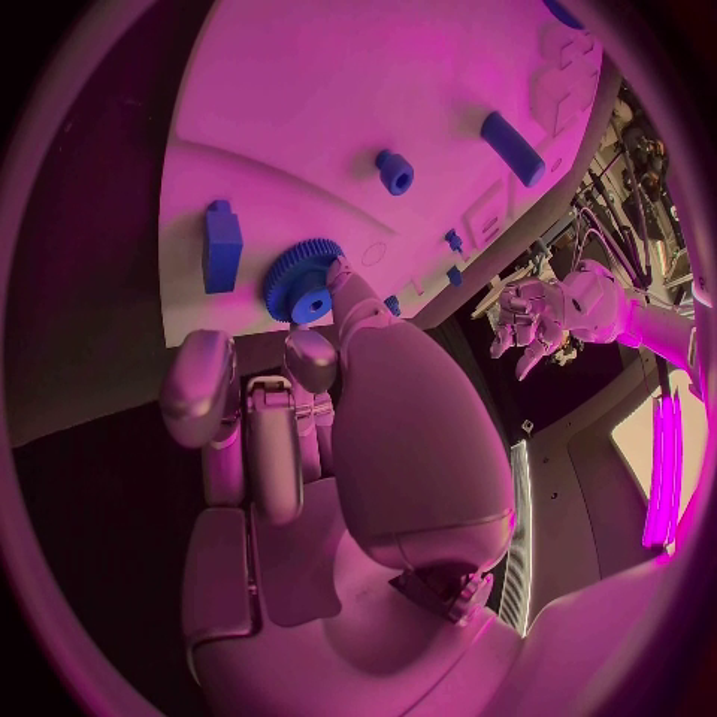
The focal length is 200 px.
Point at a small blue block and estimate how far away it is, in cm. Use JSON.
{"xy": [221, 244], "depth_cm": 5.6}
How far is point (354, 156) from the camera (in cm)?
7.0
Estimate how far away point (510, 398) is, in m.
2.345
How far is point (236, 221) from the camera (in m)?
0.061
